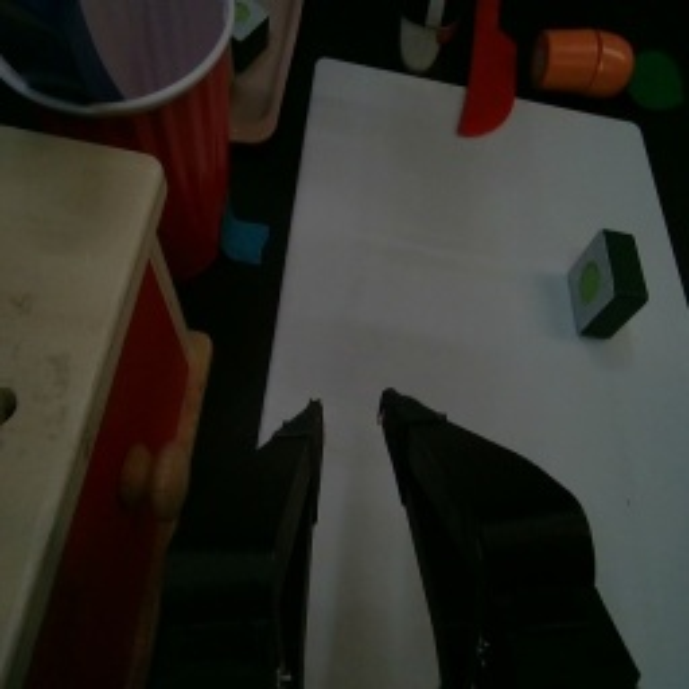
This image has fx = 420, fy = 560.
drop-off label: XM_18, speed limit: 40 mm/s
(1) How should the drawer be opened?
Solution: Grip the knob and pull gently.
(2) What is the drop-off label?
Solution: XM_18
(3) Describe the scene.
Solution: A dark two-fingered gripper reaches over a white board on a black surface, with a small green and white block resting on the board. To the left are a red cup and a wooden box with a red drawer front. A red toy knife, an orange object and other small items lie along the far edge.
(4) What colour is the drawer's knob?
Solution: The knob is a light wooden brown.
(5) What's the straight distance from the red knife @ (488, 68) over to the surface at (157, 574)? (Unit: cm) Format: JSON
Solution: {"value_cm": 32.3}
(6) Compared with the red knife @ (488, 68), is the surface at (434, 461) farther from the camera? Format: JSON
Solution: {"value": false}
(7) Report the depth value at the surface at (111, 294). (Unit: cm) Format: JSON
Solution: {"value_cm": 10.9}
